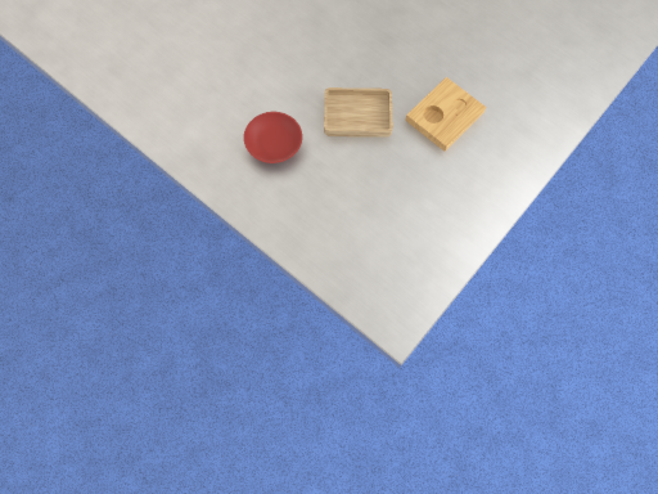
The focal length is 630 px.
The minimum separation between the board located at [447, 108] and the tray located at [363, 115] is 23 mm.
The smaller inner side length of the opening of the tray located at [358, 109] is 75 mm.
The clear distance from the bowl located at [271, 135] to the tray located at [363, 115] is 39 mm.
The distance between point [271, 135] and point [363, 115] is 160 mm.
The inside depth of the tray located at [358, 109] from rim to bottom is 13 mm.
